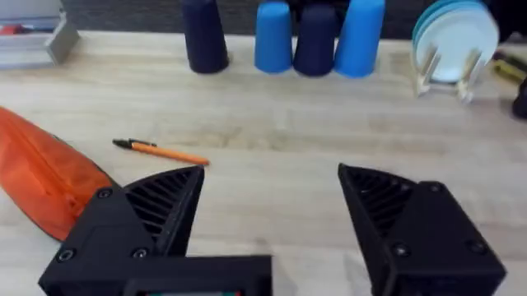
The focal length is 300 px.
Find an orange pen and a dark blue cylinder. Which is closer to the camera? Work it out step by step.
Orange pen: at (142, 146), depth ≈ 42.6 cm
Dark blue cylinder: at (202, 23), depth ≈ 48.6 cm
Depths: 42.6 < 48.6
Answer: orange pen
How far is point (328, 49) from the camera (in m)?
0.515
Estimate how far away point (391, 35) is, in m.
2.293
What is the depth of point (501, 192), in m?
0.385
